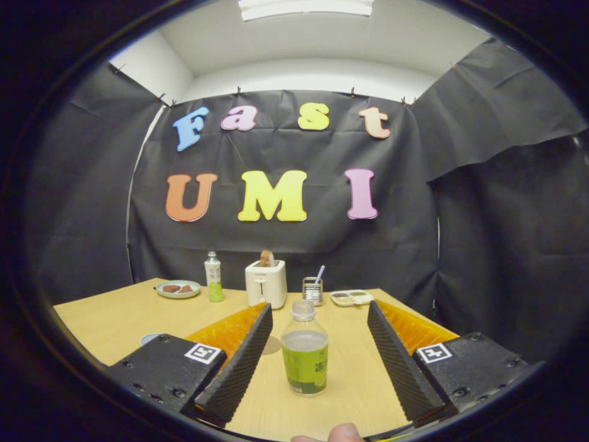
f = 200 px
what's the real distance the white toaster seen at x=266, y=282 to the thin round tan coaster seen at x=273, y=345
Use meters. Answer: 0.270 m
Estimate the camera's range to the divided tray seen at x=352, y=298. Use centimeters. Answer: 64.3 cm
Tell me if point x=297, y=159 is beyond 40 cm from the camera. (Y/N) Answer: Y
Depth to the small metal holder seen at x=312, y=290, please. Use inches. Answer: 28.0 in
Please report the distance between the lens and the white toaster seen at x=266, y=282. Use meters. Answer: 0.619 m
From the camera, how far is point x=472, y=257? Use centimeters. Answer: 54.6 cm
